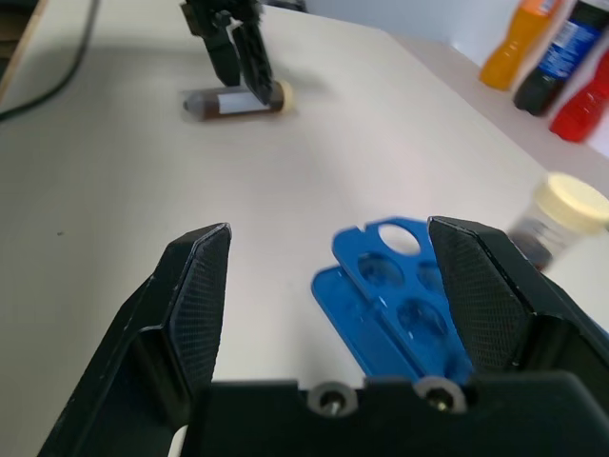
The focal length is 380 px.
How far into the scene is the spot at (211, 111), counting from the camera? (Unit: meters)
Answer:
0.336
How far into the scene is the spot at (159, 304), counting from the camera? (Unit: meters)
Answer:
0.063
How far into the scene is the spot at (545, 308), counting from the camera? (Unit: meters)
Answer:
0.061
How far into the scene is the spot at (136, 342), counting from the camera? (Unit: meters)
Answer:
0.059
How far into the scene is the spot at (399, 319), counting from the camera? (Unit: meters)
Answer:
0.190
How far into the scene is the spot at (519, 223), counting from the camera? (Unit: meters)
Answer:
0.204
